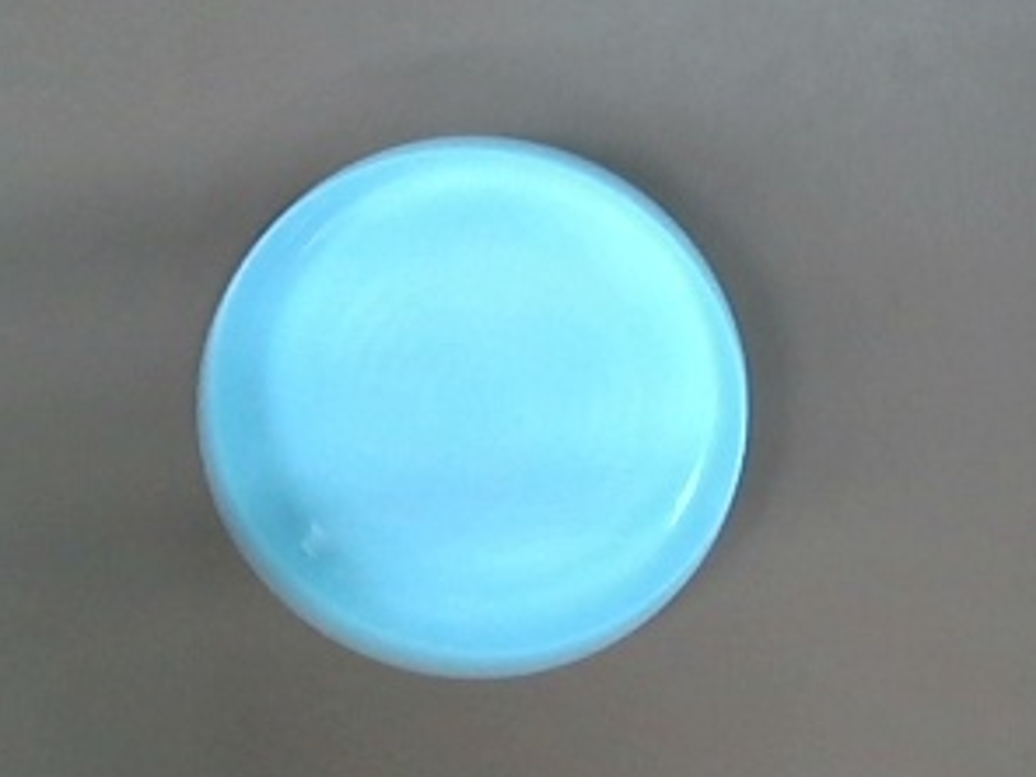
From this photo, how wide is the plate? Roughly is fine. -> 19 cm
What depth would a depth sensor at the camera report for the plate? Roughly is fine. -> 48 cm
